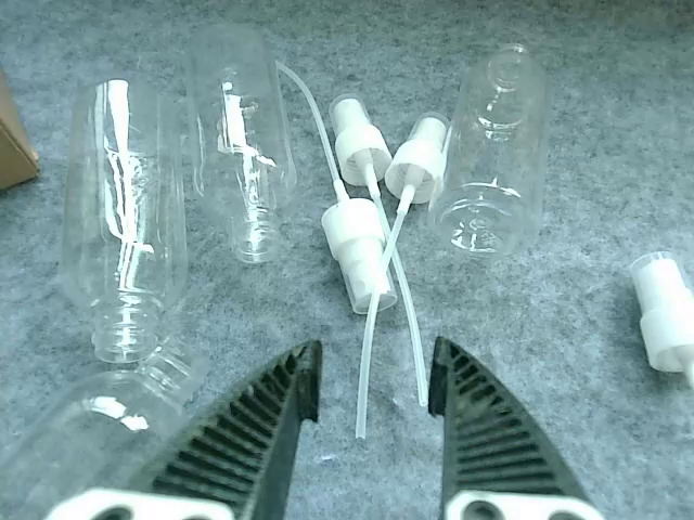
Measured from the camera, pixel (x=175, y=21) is 28.3 cm away.
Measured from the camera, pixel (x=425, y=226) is 21.1 cm away.
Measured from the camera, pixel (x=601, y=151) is 23.6 cm away.
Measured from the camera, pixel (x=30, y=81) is 25.4 cm away.
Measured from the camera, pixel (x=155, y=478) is 7.7 cm away.
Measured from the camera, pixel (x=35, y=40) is 27.3 cm away.
